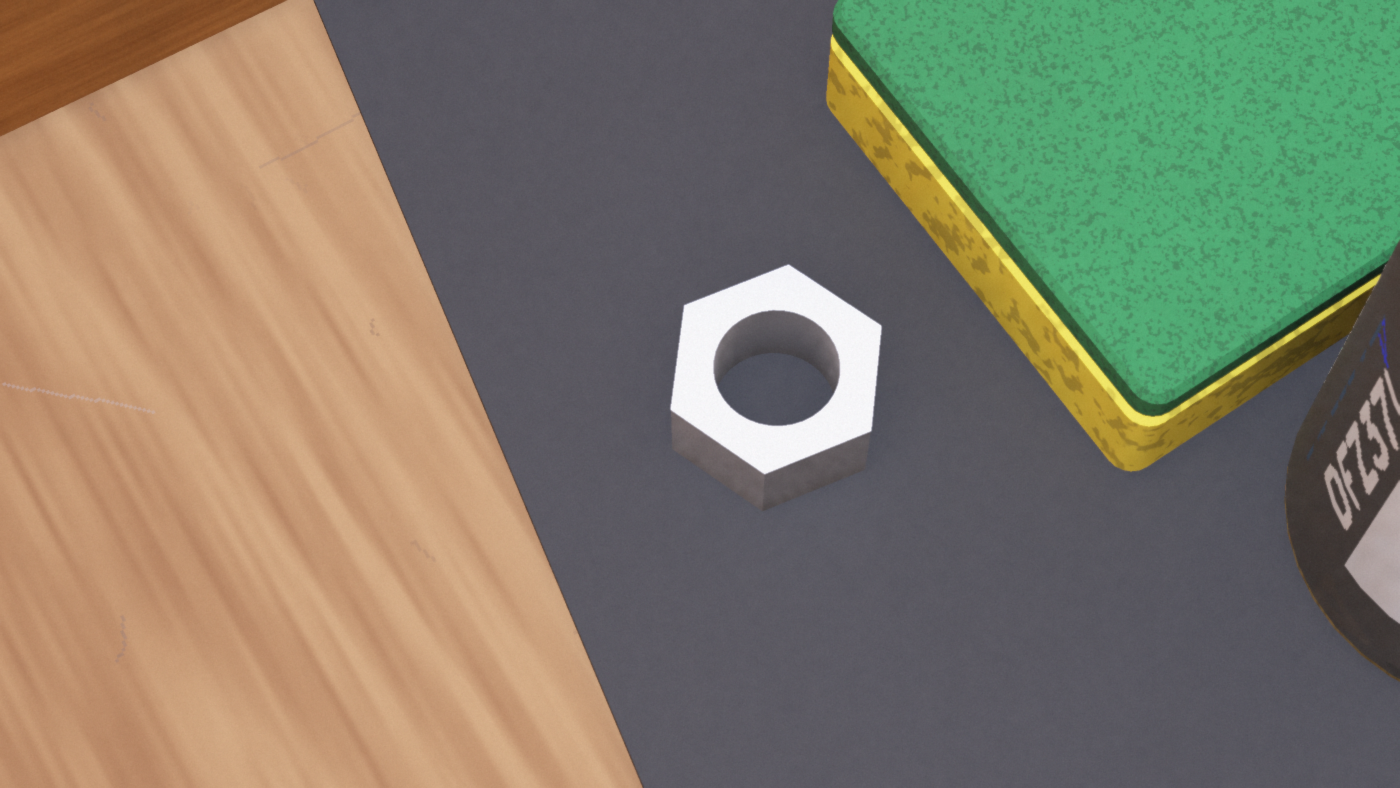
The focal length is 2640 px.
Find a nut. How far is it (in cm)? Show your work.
Pixel: (788, 329)
Opposite edges: (761, 509), (788, 265)
Apparent size = sqrt((788 - 761)^2 + (509 - 265)^2) = 245 px
Actual size: about 3.2 cm
Depth = focal length * actual size / apparent size = 2640 * 3.2 / 245 = 34.5 cm
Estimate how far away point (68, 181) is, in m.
0.370
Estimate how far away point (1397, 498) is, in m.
0.300
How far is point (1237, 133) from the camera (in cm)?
34.1
